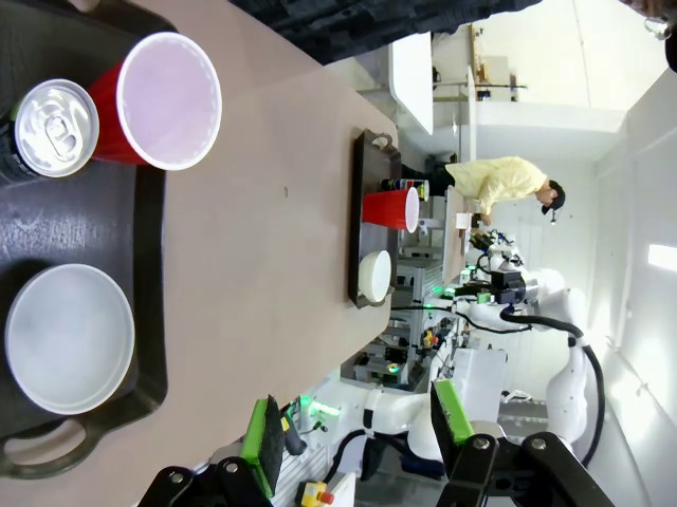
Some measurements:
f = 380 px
Estimate the camera's range to pixel column 526, row 105. Round it. Answer in a sentence. Looking through the camera, pixel column 526, row 105 is about 375 cm away.
Which is the more faraway one, pixel column 308, row 168 or pixel column 610, row 321? Answer in a sentence. Out of pixel column 308, row 168 and pixel column 610, row 321, the one further from the camera is pixel column 610, row 321.
Pixel column 562, row 242 vs pixel column 636, row 167: is the first one nearer the camera? Yes or no? No
Could you work out the distance between pixel column 526, row 105 and pixel column 610, row 321? Round it. Reply in plain English. Straight-line distance, pixel column 526, row 105 to pixel column 610, row 321: 255 cm.
Can you tell how far pixel column 353, row 370 is from the camera? Round it. Answer in a sentence. Pixel column 353, row 370 lies at roughly 309 cm from the camera.
